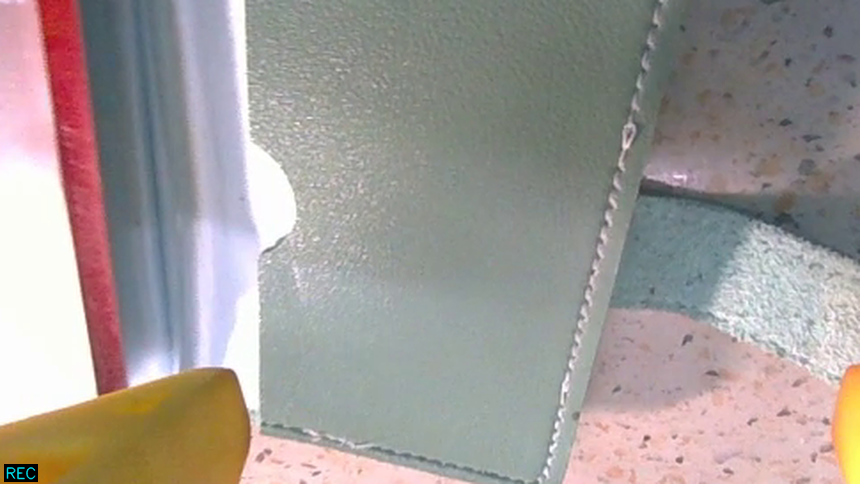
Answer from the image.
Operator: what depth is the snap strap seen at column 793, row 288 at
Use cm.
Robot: 10.8 centimetres.
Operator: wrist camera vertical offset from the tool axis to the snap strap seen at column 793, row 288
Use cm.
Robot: 0.5 centimetres up.
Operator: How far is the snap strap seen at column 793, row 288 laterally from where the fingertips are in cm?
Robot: 4.0 centimetres right.
